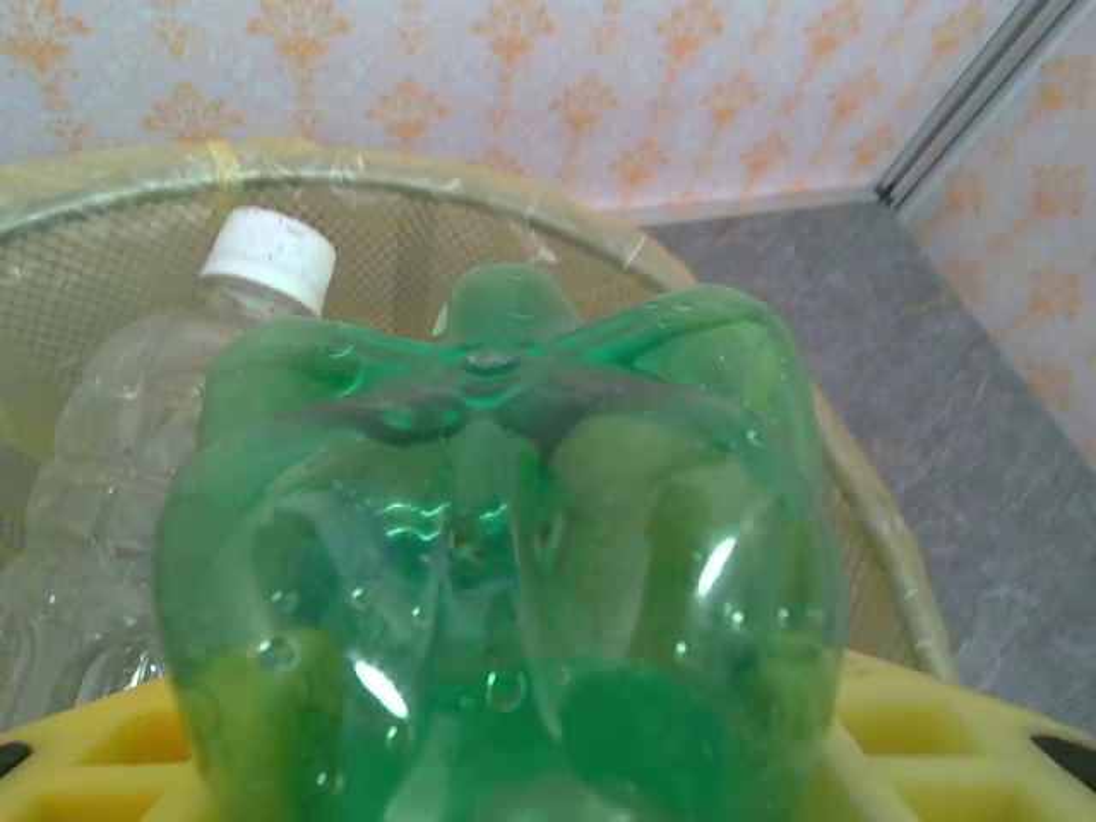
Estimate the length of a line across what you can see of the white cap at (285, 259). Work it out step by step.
Actual size ≈ 3.0 cm
Endpoints: (217, 237), (331, 275)
Apparent size = √((331 − 217)² + (275 − 237)²) = 120 px
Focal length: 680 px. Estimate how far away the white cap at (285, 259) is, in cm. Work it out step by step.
Distance from the camera = focal length × actual size / apparent size = 680 × 3.0 / 120 = 17.0 cm
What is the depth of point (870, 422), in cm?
55.8
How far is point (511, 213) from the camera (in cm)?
19.0
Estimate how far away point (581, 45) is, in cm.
49.0
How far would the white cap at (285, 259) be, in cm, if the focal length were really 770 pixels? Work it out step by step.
Distance from the camera = focal length × actual size / apparent size = 770 × 3.0 / 120 = 19.2 cm
